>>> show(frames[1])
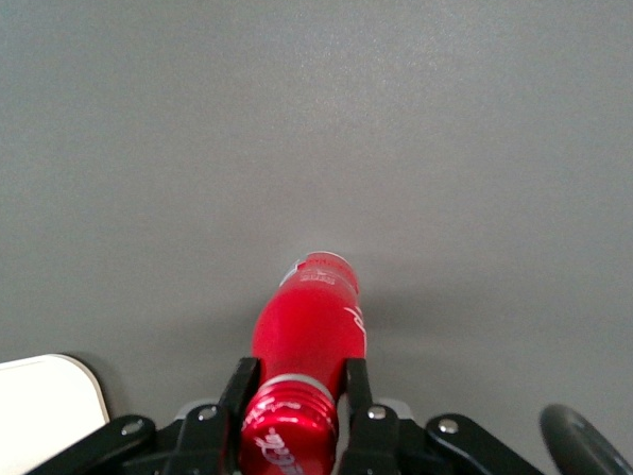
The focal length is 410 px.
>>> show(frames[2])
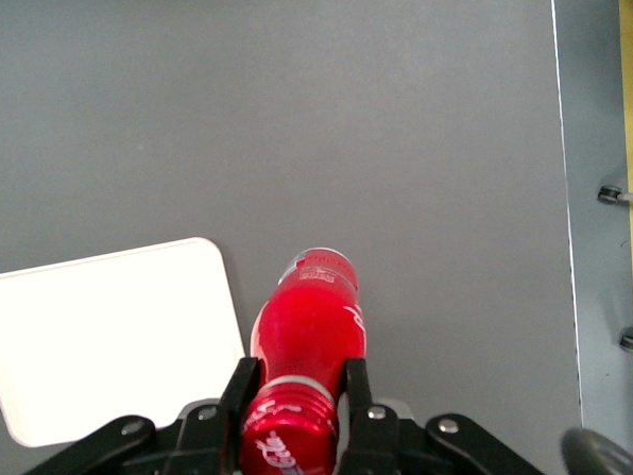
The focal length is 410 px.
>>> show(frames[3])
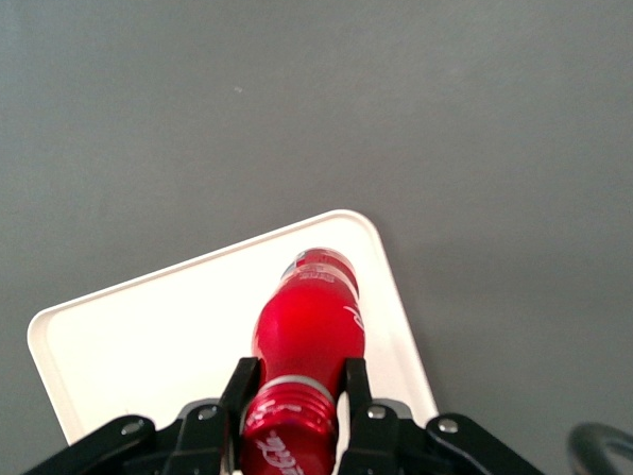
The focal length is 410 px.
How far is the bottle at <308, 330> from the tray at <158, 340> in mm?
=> 312
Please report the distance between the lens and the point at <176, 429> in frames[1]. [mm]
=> 107
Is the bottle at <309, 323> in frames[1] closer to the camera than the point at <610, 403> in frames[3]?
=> yes
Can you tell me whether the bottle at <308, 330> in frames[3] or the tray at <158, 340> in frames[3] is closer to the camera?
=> bottle
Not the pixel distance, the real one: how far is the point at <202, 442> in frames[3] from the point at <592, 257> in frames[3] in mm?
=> 367
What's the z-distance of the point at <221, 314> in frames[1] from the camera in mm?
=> 289
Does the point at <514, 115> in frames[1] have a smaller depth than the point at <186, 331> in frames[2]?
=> yes
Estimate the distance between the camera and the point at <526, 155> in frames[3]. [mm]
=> 346
